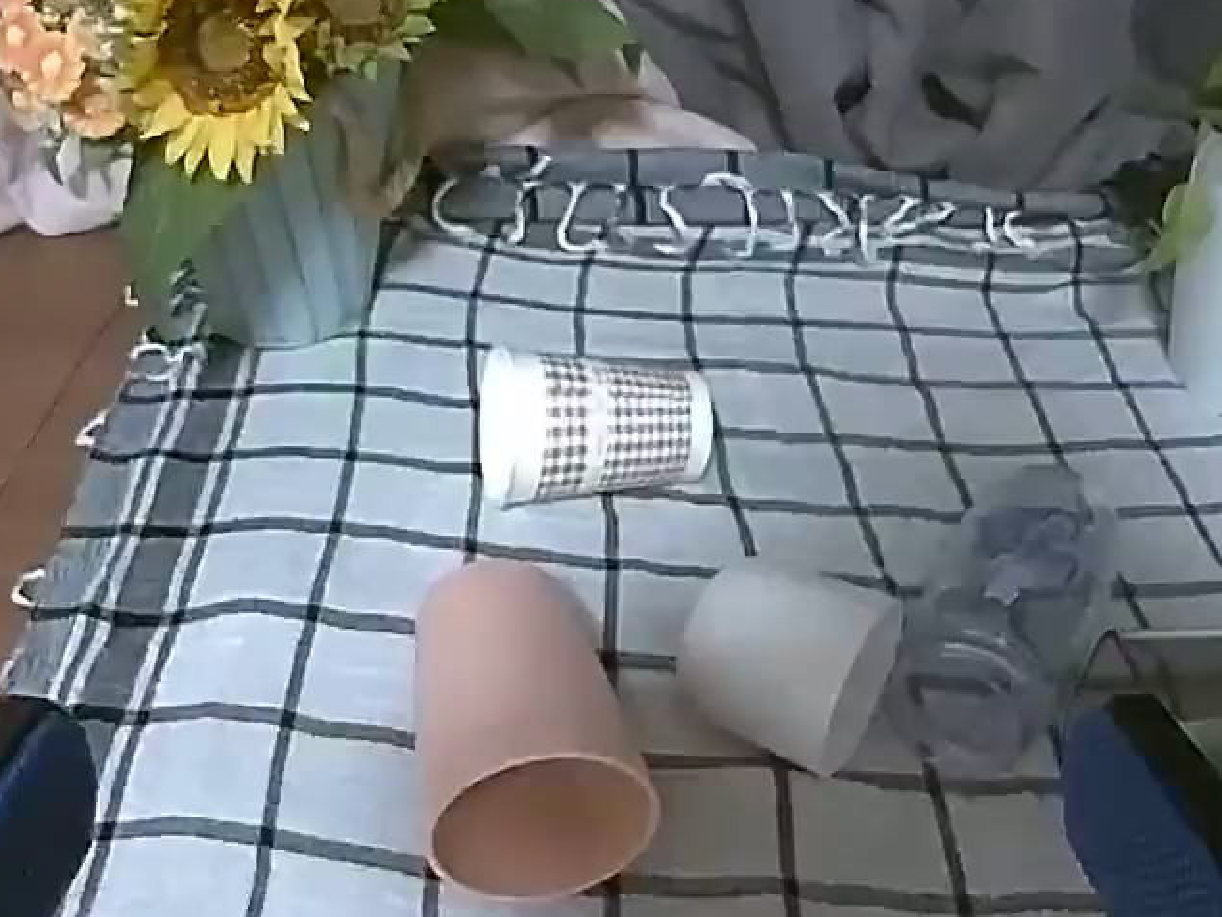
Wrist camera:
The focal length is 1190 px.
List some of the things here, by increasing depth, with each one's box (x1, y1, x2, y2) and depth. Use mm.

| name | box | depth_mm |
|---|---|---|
| clear plastic bottle | [901, 465, 1112, 775] | 377 |
| white cup | [676, 561, 903, 775] | 379 |
| pink cup | [413, 559, 659, 900] | 382 |
| checkered paper cup | [478, 348, 715, 504] | 492 |

